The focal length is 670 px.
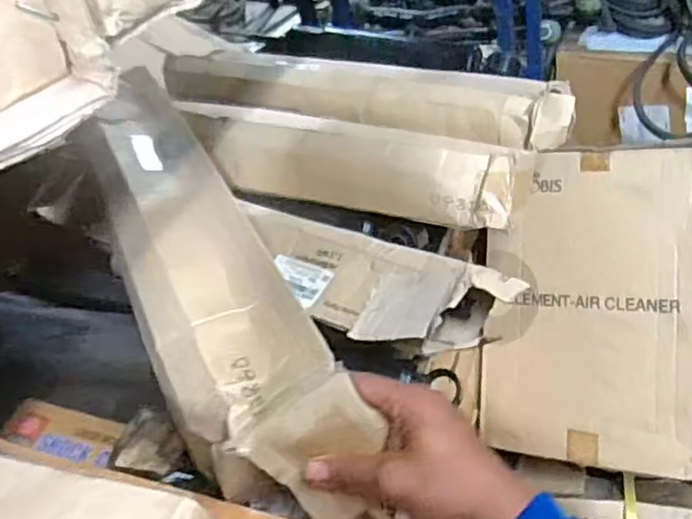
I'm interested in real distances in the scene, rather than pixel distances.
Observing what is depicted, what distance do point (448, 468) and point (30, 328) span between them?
1.467 feet

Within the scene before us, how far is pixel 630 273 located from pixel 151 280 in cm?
62.3

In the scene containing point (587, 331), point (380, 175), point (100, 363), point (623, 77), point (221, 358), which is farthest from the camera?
point (623, 77)

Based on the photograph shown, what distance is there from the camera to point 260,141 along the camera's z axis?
2.719 ft

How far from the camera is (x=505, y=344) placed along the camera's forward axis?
1.00 m

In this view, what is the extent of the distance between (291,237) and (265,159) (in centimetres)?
16.1

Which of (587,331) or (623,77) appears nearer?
(587,331)

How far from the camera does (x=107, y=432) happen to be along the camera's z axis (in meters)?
0.66

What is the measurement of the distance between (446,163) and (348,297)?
0.20 m

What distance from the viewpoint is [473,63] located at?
3.092ft

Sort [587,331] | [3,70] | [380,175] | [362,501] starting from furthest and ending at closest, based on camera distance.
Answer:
[587,331] → [380,175] → [362,501] → [3,70]

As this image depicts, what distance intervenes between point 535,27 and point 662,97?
279mm

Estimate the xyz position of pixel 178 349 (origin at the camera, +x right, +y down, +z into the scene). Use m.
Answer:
(-0.122, 0.067, 0.554)

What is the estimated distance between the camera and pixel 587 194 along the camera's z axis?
931 mm

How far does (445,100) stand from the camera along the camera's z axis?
826mm

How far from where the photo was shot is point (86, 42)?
255 mm

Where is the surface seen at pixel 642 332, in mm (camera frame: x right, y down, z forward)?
(408, 101, 873)

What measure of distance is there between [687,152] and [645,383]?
320mm

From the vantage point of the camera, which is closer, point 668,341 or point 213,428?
point 213,428

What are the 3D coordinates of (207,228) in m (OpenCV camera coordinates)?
(-0.119, -0.030, 0.644)

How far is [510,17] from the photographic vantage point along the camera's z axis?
3.403 ft

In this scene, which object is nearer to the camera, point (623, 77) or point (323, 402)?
point (323, 402)

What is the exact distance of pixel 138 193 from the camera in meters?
0.69
